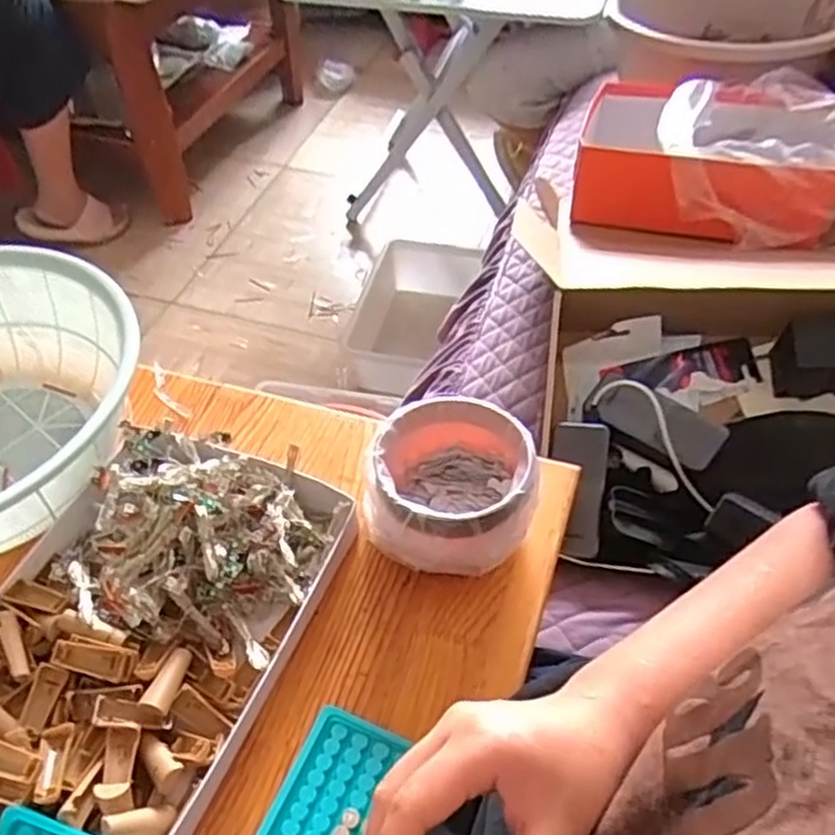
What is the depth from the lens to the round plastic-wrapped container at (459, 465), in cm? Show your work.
Edge pixels: (452, 396), (452, 575)
Actual span across the line of sight ≈ 13.9 cm
Apparent span = 575 - 396 = 179 px
Focal length ≈ 720 px
Distance from the camera = focal length × actual span / apparent span = 720 × 13.9 / 179 = 55.9 cm
